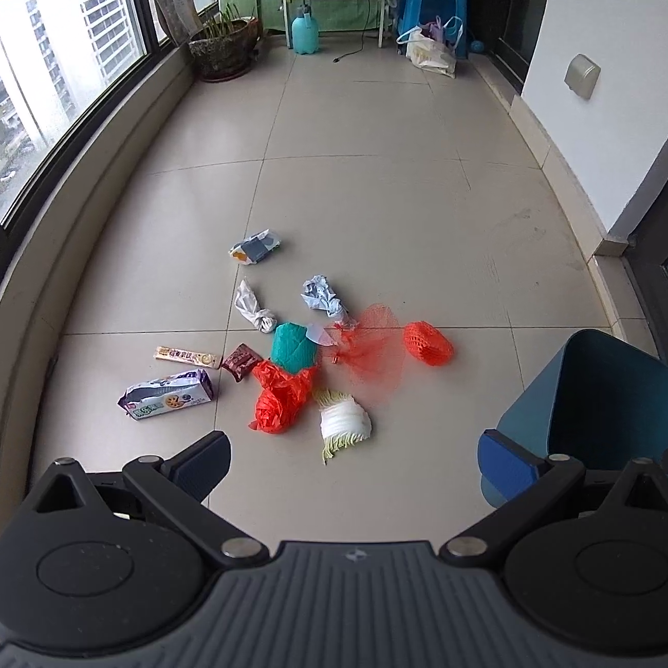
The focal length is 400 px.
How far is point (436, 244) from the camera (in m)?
0.89
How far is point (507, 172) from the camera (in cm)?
104.7
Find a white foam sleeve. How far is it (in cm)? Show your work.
Pixel: (345, 422)
Edge pixels: (320, 426), (371, 420)
Size in pixels = √((371 − 320)² + (426 − 420)²) = 51 px
Real size ≈ 8.6 cm
Distance = focal length × real size / size in pixels = 400 × 8.6 / 51 = 67.5 cm
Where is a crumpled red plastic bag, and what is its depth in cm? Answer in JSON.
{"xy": [279, 401], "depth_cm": 64.5}
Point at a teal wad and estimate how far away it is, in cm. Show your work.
Pixel: (293, 347)
Edge pixels: (272, 345), (317, 352)
Size in pixels = √((317 − 272)² + (352 − 345)²) = 46 px
Real size ≈ 8.3 cm
Distance = focal length × real size / size in pixels = 400 × 8.3 / 46 = 72.2 cm
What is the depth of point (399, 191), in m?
0.97
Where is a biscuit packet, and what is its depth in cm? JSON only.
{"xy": [169, 394], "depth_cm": 63.5}
